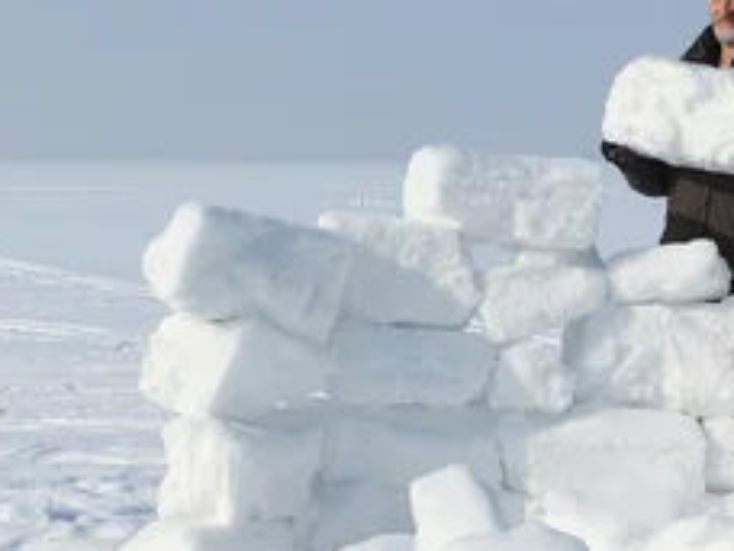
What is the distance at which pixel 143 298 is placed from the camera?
16044mm

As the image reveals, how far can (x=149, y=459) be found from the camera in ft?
25.7

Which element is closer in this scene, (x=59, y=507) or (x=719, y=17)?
(x=719, y=17)

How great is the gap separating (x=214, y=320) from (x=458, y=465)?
2.41 ft

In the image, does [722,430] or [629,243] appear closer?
[722,430]

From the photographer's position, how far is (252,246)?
4916mm

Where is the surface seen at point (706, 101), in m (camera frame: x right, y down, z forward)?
(0.91, -0.46, 5.13)

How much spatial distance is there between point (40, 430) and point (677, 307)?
4.18m

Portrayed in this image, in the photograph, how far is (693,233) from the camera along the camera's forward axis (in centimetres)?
545

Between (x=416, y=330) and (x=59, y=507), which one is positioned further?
(x=59, y=507)

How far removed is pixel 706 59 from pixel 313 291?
1.35 metres

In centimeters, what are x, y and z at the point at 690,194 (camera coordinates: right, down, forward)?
(90, -22, 539)

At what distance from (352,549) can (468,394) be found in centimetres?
75

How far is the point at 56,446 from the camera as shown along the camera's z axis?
8198 mm

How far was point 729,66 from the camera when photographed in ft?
17.6

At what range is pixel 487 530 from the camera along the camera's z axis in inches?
172

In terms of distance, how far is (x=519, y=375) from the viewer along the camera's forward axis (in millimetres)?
5232

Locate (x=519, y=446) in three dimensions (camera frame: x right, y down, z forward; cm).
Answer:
(41, 46, 525)

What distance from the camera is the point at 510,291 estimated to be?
5.24m

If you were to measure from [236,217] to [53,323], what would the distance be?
29.8 ft

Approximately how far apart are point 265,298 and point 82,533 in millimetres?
1510

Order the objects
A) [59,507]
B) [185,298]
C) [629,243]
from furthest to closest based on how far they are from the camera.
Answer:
[629,243], [59,507], [185,298]

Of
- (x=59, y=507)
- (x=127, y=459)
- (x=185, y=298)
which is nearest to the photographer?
(x=185, y=298)
